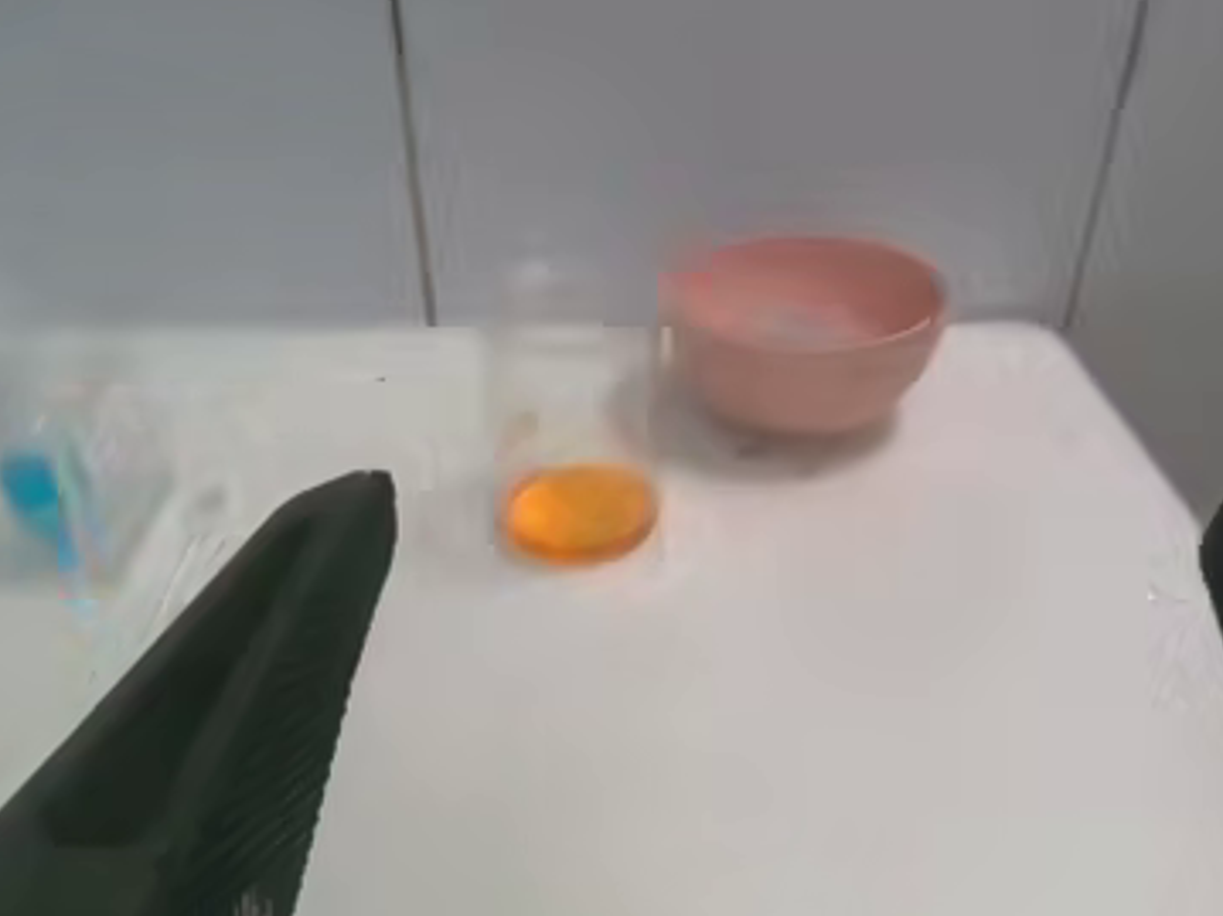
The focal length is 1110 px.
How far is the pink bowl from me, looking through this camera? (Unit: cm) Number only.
60.8
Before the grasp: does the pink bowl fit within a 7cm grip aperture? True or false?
false
